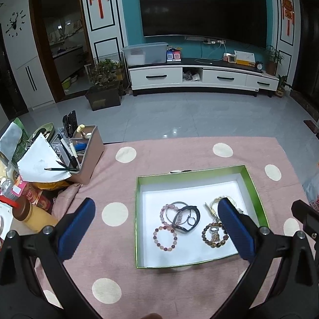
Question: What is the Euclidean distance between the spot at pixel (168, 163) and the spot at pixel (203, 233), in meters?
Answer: distance from the spot at pixel (168, 163) to the spot at pixel (203, 233) is roughly 0.23 meters

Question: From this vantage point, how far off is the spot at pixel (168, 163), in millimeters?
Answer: The estimated depth of the spot at pixel (168, 163) from the camera is 459 millimeters.

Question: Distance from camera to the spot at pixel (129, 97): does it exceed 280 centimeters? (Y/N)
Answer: N

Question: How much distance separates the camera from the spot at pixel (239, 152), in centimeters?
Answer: The spot at pixel (239, 152) lies at roughly 47 centimeters from the camera.

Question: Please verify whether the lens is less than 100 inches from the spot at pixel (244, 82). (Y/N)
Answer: Y

